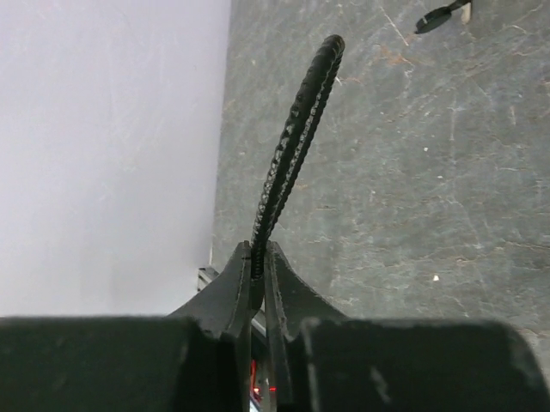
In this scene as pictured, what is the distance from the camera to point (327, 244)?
392mm

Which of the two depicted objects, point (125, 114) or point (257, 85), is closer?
point (257, 85)

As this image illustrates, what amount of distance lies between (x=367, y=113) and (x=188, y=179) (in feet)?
1.69

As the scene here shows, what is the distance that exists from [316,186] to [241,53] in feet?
1.17

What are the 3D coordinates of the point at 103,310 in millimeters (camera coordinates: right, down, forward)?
(-346, 211, 733)

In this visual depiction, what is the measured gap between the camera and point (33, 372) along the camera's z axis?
3.1 centimetres

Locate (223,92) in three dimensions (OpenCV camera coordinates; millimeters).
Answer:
(-112, -246, 797)

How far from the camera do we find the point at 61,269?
2.276 feet

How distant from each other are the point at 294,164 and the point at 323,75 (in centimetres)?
2.3

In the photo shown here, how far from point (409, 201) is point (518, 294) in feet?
0.34

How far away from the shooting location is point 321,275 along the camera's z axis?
400mm

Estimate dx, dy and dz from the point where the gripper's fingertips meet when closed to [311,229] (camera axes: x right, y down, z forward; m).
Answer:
(0.047, 0.009, 0.274)

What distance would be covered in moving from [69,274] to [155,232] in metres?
0.18

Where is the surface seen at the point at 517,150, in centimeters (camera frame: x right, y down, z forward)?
(14.5, -3.3, 22.5)

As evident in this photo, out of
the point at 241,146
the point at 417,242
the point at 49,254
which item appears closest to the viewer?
the point at 417,242

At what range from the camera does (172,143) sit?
76.7 centimetres

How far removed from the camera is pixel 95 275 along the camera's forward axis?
72.1 cm

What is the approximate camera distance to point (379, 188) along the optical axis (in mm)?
328

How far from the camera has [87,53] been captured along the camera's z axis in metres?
0.68

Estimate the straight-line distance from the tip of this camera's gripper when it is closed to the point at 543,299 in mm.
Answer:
168

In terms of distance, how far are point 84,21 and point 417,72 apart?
2.129ft

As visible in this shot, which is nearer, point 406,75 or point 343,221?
point 406,75

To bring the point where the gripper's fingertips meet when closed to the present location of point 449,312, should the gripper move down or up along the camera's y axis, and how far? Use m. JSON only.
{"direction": "down", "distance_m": 0.056}

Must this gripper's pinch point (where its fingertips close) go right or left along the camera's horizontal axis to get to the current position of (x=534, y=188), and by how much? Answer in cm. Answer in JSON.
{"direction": "right", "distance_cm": 15.4}

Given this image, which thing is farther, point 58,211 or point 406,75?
point 58,211

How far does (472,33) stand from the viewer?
0.26m

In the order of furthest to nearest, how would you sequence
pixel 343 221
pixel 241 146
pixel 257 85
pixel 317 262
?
pixel 241 146 > pixel 257 85 > pixel 317 262 > pixel 343 221
